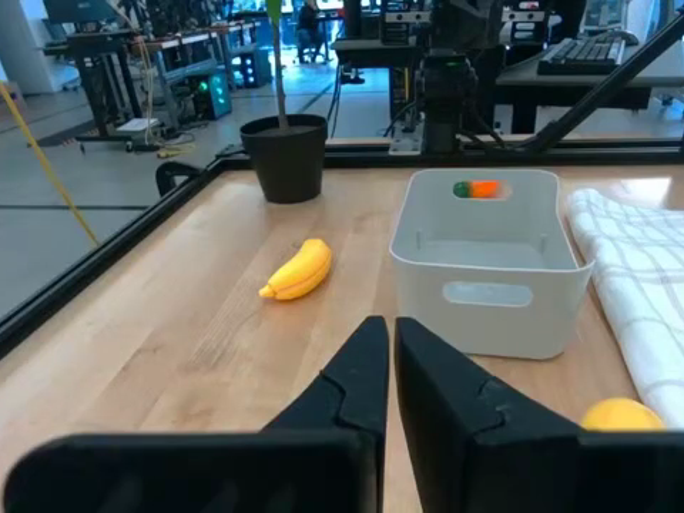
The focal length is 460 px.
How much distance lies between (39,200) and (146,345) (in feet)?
10.78

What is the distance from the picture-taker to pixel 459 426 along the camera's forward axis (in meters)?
0.06

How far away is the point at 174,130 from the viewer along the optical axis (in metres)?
4.13

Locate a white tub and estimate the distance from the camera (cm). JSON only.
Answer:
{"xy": [488, 257], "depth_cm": 46.0}

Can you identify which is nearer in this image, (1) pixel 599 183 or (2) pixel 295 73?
(1) pixel 599 183

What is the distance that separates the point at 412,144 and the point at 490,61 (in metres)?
0.36

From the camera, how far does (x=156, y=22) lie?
3855mm

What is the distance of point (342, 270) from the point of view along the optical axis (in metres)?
0.47

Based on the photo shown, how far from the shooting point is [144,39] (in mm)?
3736

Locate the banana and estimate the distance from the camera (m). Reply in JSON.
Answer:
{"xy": [298, 270], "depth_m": 0.429}

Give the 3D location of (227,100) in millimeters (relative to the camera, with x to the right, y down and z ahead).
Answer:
(-1168, -1592, 4739)

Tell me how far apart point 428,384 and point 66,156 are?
455.0cm

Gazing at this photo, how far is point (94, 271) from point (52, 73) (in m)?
6.10

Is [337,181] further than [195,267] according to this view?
Yes

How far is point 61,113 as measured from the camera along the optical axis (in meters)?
4.86

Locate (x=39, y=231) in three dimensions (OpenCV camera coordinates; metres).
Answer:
(-1.703, -0.140, 2.612)

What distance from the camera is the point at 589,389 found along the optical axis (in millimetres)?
306

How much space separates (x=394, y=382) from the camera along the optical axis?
0.30 metres

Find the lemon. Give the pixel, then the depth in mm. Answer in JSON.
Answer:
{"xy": [623, 415], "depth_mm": 249}

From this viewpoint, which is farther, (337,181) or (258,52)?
(258,52)
